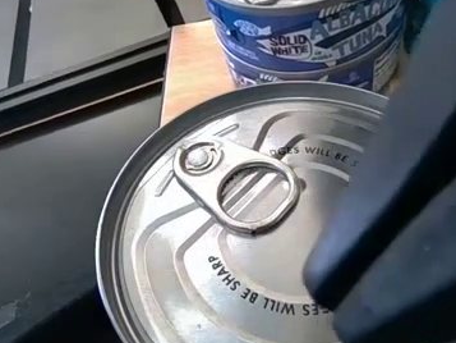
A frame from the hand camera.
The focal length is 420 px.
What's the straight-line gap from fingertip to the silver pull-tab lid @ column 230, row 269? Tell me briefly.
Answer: The separation between the fingertips and the silver pull-tab lid @ column 230, row 269 measures 1.0 inches.
